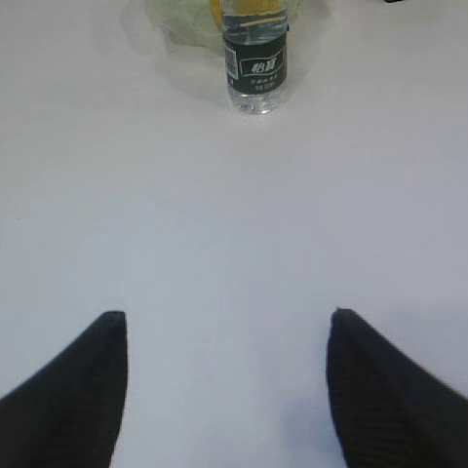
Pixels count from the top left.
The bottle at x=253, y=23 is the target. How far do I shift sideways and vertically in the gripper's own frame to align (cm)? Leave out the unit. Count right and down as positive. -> [2, -8]
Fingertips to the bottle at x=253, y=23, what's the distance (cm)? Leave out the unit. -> 35
